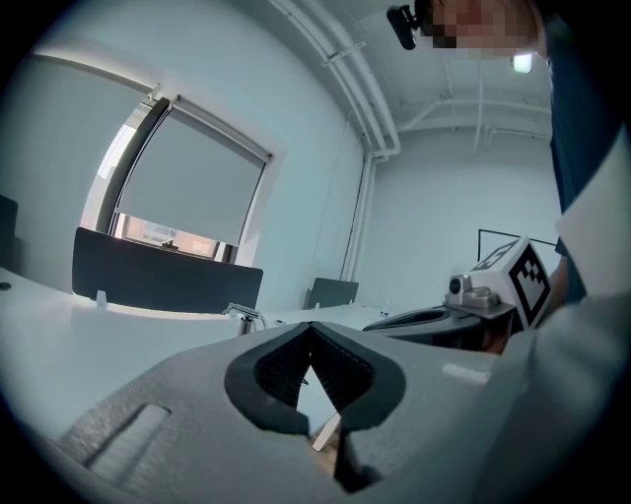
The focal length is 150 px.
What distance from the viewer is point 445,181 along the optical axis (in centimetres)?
138.7

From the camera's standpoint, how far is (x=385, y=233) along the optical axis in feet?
5.535

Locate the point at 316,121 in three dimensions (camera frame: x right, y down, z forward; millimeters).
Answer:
(15, -1103, 1035)

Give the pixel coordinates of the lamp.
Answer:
[243, 314]

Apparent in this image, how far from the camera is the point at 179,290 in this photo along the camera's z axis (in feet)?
1.482

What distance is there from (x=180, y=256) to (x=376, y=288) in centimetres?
172.5

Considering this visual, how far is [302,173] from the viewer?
98.9cm

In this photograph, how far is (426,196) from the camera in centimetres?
149.7

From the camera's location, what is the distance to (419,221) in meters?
1.501

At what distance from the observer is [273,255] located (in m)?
0.877

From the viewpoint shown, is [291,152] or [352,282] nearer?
[291,152]

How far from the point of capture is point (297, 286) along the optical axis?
1.068 meters

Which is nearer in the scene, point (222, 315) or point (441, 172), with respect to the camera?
point (222, 315)

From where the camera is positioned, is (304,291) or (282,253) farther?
(304,291)

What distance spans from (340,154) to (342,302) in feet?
4.897

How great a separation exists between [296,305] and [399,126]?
2.506 m

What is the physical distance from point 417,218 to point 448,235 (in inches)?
15.75

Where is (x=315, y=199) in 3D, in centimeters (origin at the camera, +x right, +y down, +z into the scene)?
(0.6, -40.1, 112.9)
